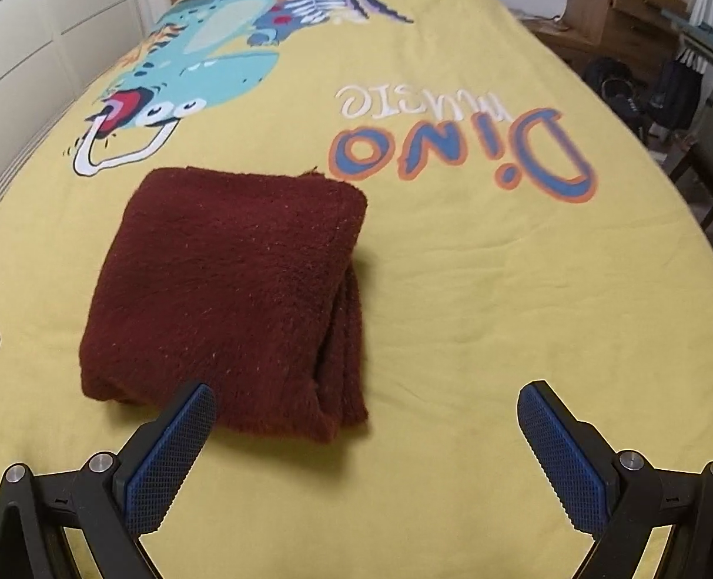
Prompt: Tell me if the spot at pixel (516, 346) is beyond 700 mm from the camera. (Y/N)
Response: N

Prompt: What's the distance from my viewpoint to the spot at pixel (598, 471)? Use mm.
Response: 61 mm

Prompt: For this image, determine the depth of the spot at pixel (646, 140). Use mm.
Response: 1212 mm

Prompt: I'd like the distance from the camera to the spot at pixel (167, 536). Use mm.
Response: 212 mm

